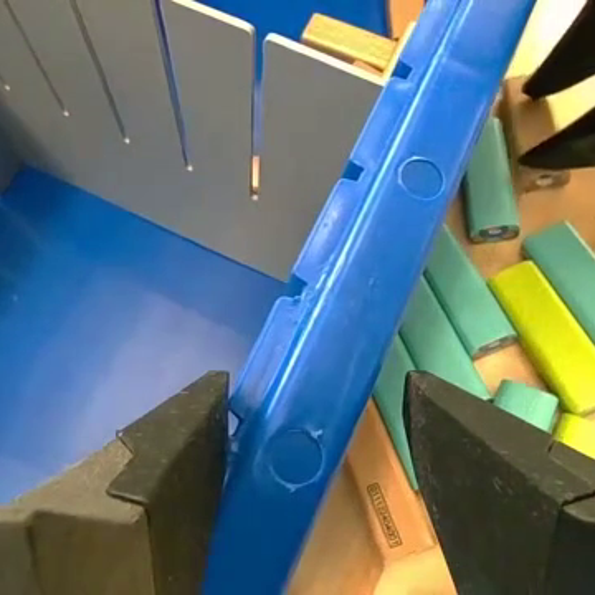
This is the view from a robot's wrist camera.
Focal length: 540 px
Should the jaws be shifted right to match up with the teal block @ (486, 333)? yes
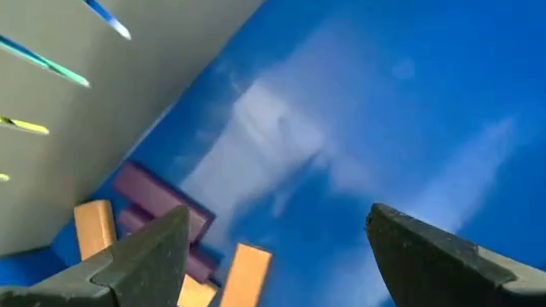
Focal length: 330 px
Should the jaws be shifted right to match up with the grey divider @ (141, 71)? no
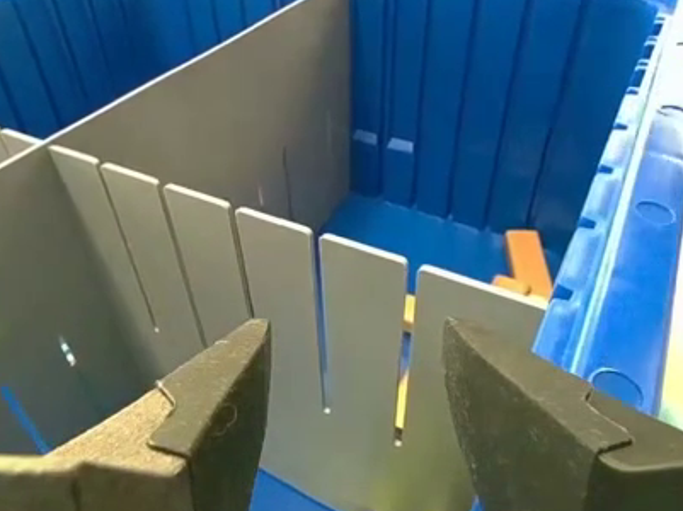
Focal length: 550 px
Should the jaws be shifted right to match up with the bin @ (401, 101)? yes
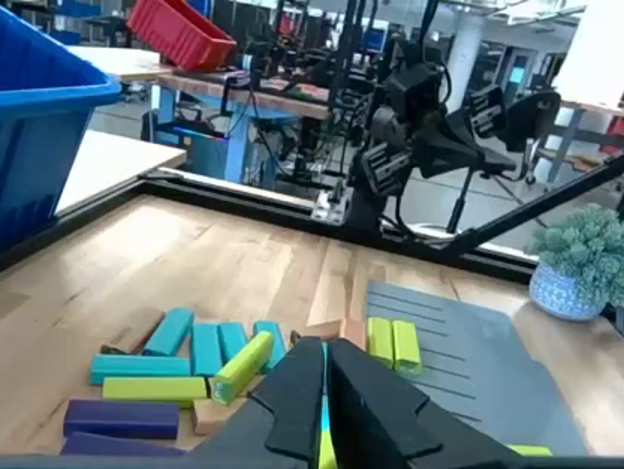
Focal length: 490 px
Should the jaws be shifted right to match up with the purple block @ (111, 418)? no
